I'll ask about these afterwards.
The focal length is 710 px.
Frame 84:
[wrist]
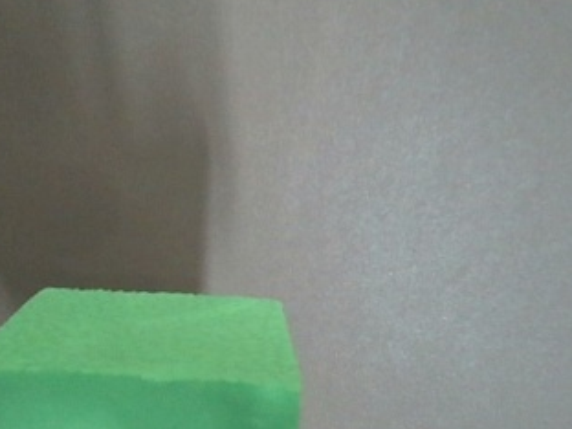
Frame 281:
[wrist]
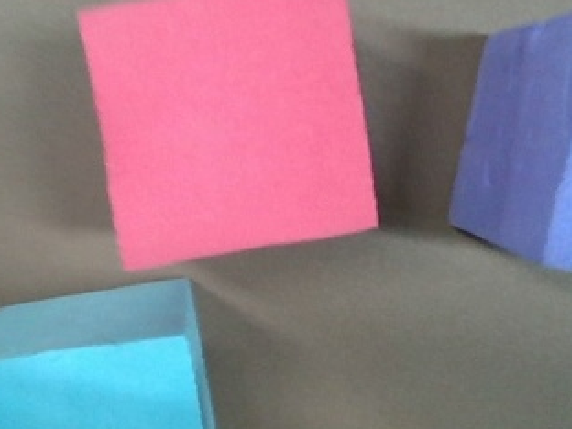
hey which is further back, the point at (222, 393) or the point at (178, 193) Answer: the point at (222, 393)
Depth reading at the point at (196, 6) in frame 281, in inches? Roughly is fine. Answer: 6 in
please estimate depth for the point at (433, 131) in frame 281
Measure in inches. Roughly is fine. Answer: 9 in
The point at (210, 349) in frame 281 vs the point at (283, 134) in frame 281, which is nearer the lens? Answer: the point at (283, 134) in frame 281
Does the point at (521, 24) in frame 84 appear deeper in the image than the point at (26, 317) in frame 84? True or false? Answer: true
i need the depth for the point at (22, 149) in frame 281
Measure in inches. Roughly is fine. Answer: 8 in
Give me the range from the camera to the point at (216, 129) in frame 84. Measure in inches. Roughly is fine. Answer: 9 in
